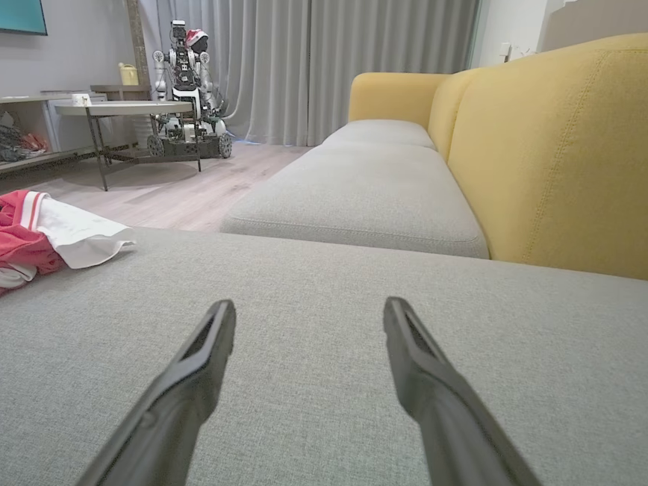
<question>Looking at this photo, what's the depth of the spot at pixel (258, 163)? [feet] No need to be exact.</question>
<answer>About 9 ft from the camera.</answer>
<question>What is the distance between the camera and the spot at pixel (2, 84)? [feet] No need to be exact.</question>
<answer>It's roughly 7 ft from the lens.</answer>
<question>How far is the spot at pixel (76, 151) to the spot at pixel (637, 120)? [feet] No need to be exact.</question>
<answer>Just about 9 ft.</answer>
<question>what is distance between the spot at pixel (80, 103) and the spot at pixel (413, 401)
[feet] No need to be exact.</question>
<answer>I'd say 8 ft.</answer>
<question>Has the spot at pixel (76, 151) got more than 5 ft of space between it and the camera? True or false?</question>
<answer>true</answer>
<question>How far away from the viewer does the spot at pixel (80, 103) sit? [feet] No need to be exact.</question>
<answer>About 6 ft.</answer>
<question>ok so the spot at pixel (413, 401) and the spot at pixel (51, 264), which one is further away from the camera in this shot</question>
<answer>The spot at pixel (51, 264) is the farther one.</answer>
